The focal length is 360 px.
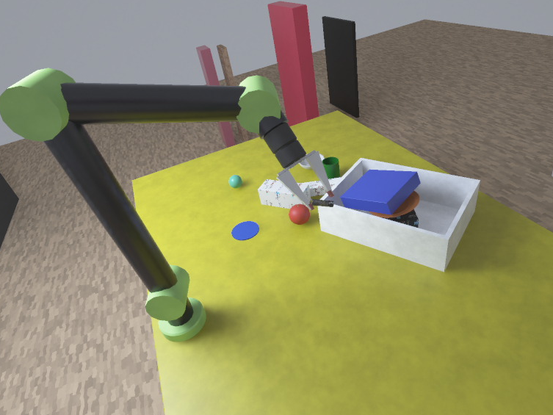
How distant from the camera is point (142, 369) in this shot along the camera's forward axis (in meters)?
1.764

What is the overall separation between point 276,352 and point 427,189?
738 millimetres

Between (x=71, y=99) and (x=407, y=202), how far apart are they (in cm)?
92.5

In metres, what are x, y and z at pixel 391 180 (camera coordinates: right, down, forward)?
(0.360, -0.085, 1.139)

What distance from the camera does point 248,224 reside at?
133.2 cm

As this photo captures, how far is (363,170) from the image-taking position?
135.4 centimetres

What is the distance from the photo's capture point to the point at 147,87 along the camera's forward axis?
696mm

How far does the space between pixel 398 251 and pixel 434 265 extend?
10.4 centimetres

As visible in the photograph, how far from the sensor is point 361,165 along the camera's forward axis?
4.391 ft

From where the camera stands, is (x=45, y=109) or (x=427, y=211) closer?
(x=45, y=109)

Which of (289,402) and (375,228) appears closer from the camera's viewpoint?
(289,402)

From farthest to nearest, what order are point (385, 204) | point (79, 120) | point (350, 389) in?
point (385, 204) → point (350, 389) → point (79, 120)

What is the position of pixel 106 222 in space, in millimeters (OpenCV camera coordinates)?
(-358, 32, 767)

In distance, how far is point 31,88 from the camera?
0.583m

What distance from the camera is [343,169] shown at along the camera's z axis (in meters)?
1.526

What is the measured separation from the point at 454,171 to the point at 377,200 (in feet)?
5.990

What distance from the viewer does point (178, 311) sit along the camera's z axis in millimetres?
921
